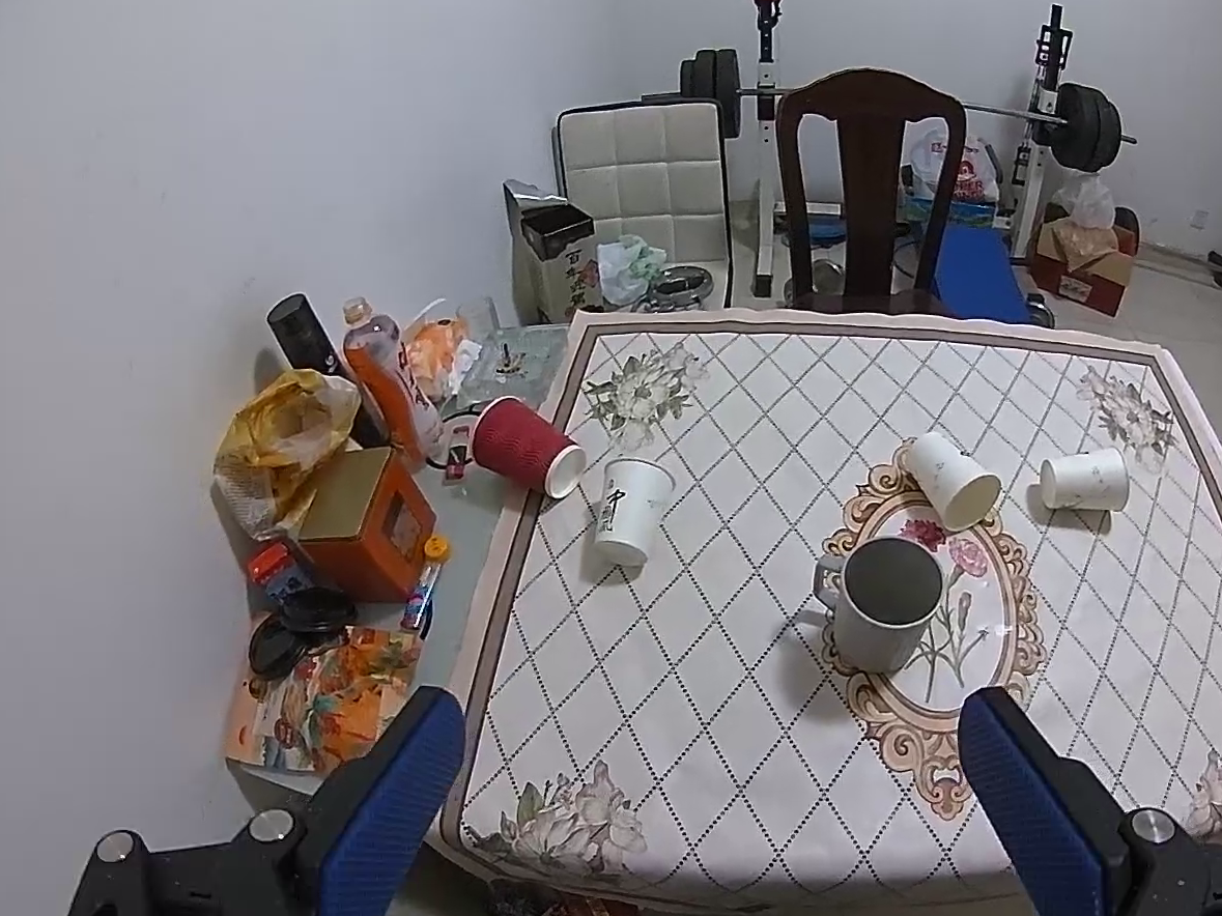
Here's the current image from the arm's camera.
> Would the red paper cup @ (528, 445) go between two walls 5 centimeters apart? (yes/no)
No
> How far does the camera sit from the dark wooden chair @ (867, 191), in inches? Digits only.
49.3
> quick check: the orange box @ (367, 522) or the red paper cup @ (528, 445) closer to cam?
orange box
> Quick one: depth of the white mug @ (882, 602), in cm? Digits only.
48.5
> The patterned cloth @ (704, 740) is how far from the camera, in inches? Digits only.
20.2
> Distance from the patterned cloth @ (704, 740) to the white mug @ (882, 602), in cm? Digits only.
18.8
